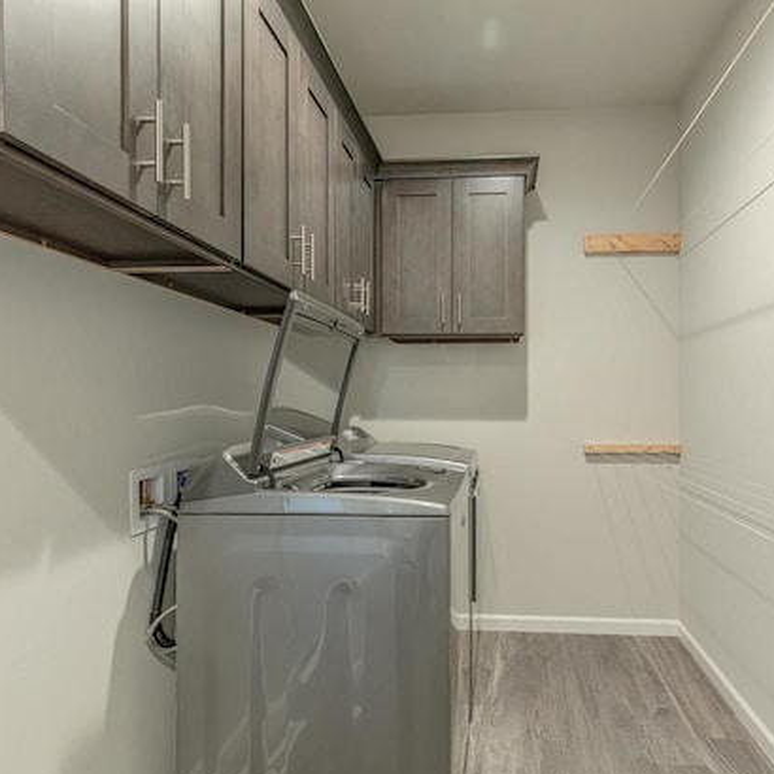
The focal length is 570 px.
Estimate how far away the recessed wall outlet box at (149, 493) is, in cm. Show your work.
Edges: (150, 466), (151, 530)
True size ≈ 17.0 cm
Size in pixels = √((151 - 150)² + (530 - 466)²) = 64 px
Depth = focal length × true size / size in pixels = 570 × 17.0 / 64 = 151.4 cm
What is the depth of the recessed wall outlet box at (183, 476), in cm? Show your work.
Edges: (196, 456), (165, 502)
True size ≈ 15.7 cm
Size in pixels = √((196 - 165)² + (502 - 456)²) = 55 px
Depth = focal length × true size / size in pixels = 570 × 15.7 / 55 = 162.7 cm
